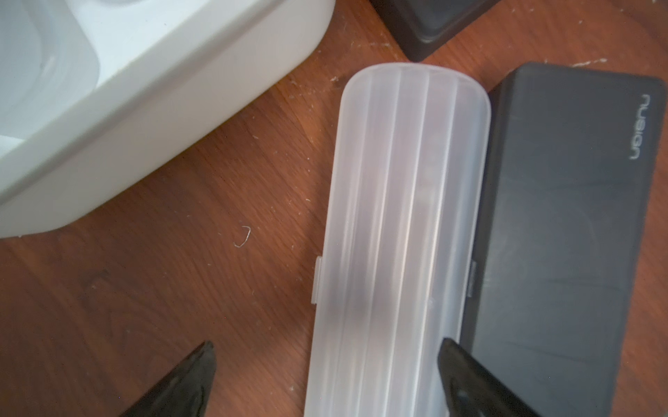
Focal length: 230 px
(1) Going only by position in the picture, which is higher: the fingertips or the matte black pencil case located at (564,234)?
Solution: The matte black pencil case located at (564,234).
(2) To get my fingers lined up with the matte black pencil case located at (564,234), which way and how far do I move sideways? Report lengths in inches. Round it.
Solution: Right: 4 in.
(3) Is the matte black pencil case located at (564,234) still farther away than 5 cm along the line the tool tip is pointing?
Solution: Nope.
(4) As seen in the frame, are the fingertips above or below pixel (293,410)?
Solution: Above.
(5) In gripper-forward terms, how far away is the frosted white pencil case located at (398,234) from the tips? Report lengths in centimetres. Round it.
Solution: Approx. 5 cm.
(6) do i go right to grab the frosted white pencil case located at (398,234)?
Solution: Yep.
